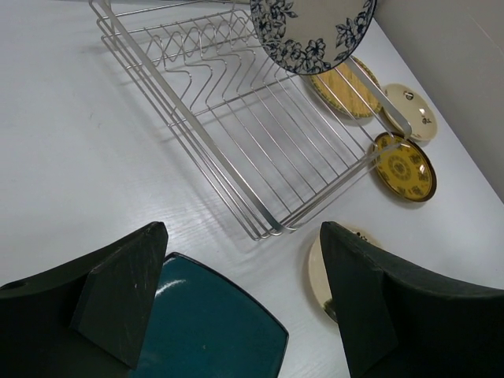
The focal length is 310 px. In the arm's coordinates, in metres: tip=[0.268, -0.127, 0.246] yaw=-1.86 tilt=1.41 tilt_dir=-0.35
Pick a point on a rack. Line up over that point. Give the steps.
Rack: at (277, 153)
Going straight down, the gripper lands at: (176, 303)
Offset right in the picture ~ 0.134 m
Offset up in the picture ~ 0.238 m
Picture right, in the arm's axes = (cos(yaw), sin(yaw)) = (cos(-1.86), sin(-1.86)) = (-0.285, -0.958)
Picture up, in the arm's axes = (-sin(yaw), cos(yaw)) = (0.958, -0.285)
Move = offset right * picture right + offset up * picture up = 0.134 * (-0.285, -0.958) + 0.238 * (0.958, -0.285) = (0.190, -0.196) m
New position = tip + move = (0.268, -0.127) + (0.190, -0.196) = (0.458, -0.323) m
Distance to move = sqrt(0.190**2 + (-0.196)**2) = 0.273 m
Lined up before the move (within 0.02 m)? 0.273 >= 0.02, so no
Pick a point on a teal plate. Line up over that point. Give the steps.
Teal plate: at (209, 330)
Going straight down, the gripper lands at: (176, 303)
Offset right in the picture ~ 0.038 m
Offset up in the picture ~ -0.025 m
Picture right, in the arm's axes = (cos(yaw), sin(yaw)) = (cos(-1.86), sin(-1.86)) = (-0.285, -0.958)
Picture up, in the arm's axes = (-sin(yaw), cos(yaw)) = (0.958, -0.285)
Move = offset right * picture right + offset up * picture up = 0.038 * (-0.285, -0.958) + (-0.025) * (0.958, -0.285) = (-0.035, -0.029) m
New position = tip + move = (0.268, -0.127) + (-0.035, -0.029) = (0.233, -0.156) m
Distance to move = sqrt((-0.035)**2 + (-0.029)**2) = 0.045 m
Lined up before the move (within 0.02 m)? 0.045 >= 0.02, so no
